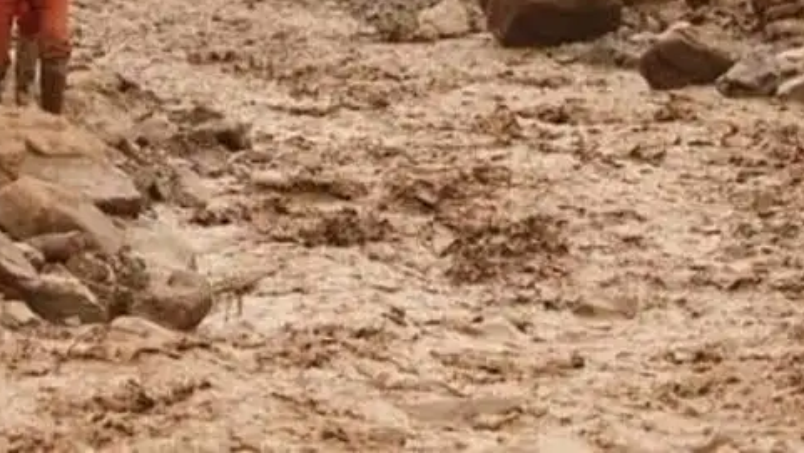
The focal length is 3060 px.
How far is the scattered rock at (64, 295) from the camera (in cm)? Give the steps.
Opposite edges: (23, 298), (99, 300)
Real size ~ 23.3 cm
Apparent size = sqrt((99 - 23)**2 + (300 - 298)**2) = 76 px
Distance = focal length * real size / apparent size = 3060 * 23.3 / 76 = 938.1 cm
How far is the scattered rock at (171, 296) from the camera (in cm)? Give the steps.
Opposite edges: (132, 301), (213, 301)
Real size ~ 25.2 cm
Apparent size = 213 - 132 = 81 px
Distance = focal length * real size / apparent size = 3060 * 25.2 / 81 = 952.0 cm
